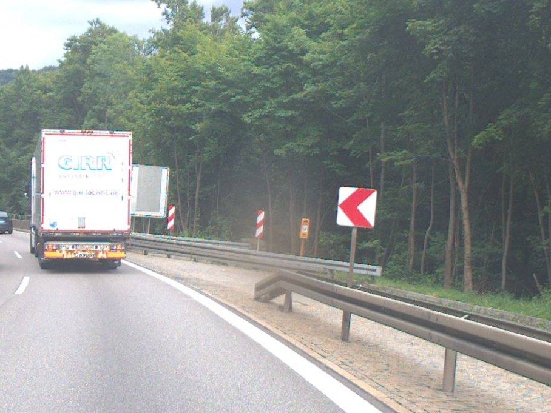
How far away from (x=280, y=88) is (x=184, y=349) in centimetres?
4037

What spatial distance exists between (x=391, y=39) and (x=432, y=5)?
4500mm

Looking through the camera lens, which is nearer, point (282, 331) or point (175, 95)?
point (282, 331)

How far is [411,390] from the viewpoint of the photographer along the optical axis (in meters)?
9.25

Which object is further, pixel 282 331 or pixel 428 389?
pixel 282 331

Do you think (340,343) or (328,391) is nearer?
(328,391)

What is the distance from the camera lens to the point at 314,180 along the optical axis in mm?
50185

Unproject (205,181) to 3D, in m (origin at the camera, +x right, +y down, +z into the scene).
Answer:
(-4.50, -1.53, 62.75)

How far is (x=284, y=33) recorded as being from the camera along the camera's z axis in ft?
156

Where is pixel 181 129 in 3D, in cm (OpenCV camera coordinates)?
(-552, -432, 5742)

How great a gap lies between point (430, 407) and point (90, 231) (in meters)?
19.4

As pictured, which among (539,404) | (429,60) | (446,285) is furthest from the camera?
(429,60)

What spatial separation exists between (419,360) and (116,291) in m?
9.68

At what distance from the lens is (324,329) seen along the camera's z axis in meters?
14.7

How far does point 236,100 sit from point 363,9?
579 inches

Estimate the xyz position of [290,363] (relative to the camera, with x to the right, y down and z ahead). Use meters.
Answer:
(0.16, 1.60, 10.53)

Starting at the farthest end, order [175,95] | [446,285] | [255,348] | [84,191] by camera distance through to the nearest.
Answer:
[175,95], [446,285], [84,191], [255,348]

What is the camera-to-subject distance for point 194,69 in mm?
51220

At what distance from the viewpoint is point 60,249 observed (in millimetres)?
26625

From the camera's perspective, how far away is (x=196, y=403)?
8.26 m

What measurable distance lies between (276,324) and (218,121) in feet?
137

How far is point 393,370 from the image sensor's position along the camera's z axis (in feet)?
34.6

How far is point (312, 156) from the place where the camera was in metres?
51.4
